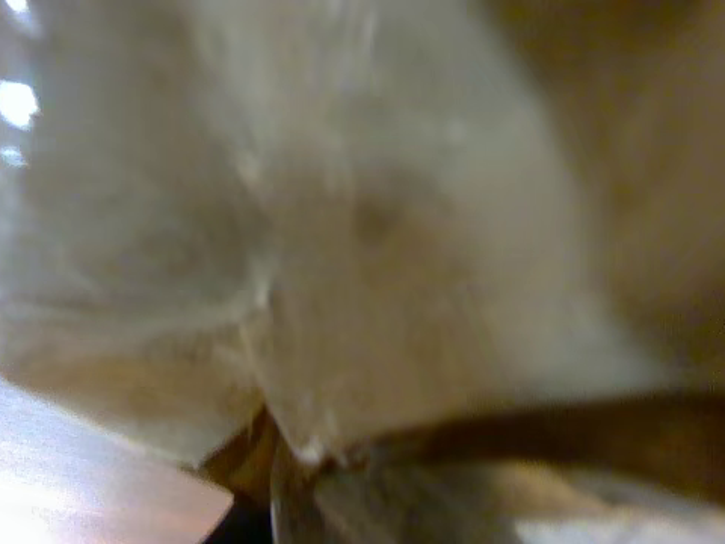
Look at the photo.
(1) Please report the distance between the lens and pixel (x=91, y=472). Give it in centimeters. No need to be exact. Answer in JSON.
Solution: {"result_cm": 23}
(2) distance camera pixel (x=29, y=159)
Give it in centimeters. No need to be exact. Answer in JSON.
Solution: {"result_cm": 17}
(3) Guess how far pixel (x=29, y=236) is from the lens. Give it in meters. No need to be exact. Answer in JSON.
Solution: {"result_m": 0.18}
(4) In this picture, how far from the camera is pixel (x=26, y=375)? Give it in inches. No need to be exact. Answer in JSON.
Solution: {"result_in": 8}
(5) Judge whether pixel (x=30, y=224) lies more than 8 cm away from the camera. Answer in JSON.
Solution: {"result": true}
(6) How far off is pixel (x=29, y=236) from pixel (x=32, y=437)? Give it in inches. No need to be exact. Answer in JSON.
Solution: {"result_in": 4}
